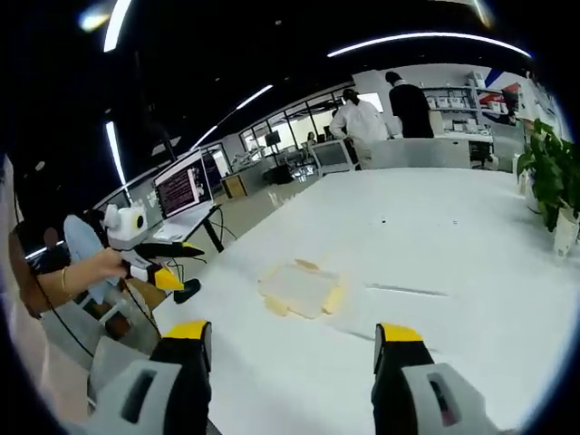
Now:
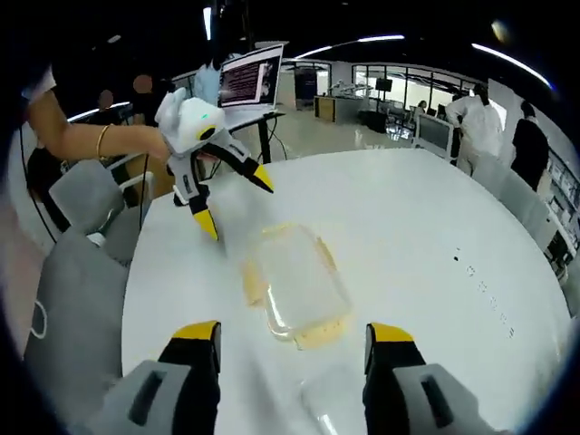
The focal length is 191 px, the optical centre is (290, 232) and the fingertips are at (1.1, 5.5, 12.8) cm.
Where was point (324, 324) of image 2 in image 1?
[331, 295]
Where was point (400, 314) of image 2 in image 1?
[380, 270]
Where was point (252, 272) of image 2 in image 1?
[274, 302]
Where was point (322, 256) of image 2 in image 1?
[305, 270]
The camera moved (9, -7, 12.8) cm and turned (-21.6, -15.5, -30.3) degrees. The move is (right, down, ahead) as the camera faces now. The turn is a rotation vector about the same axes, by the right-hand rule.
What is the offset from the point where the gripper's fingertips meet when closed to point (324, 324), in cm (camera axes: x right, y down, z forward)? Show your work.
Match in image 1: (331, 295)
Lens distortion: small
Corrected for the turn = (331, 295) rotated by (21.6, 15.5, 30.3) degrees = (362, 251)
Parallax in y = 251 - 324 = -73 px
Pixels from centre = 251 - 232 = 19 px
Depth = (focal length × move down - pixels from centre × move ahead) / parallax = (191 × (-7) - 19 × 12.8) / (-73) = (-1337 - 243.2) / (-73) = -1580.2 / (-73) = 21.6 cm
Right of the camera ≈ 4.2 cm
Down from the camera ≈ 11.5 cm
From the fingertips = (right, down, depth) - fingertips = (4.2, 11.5, 21.6) - (1.1, 5.5, 12.8) = (3.1, 6.0, 8.8) cm
Between the fingers? no
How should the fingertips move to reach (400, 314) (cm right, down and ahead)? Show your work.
Match in image 1: (380, 270)
Lens distortion: too large to triangulate
Depth ≈ 20.4 cm
Right of the camera ≈ 14.3 cm
Down from the camera ≈ 10.7 cm
From the fingertips = (right, down, depth) - fingertips = (14.3, 10.7, 20.4) - (1.1, 5.5, 12.8) = (13.2, 5.2, 7.6) cm
Between the fingers? no
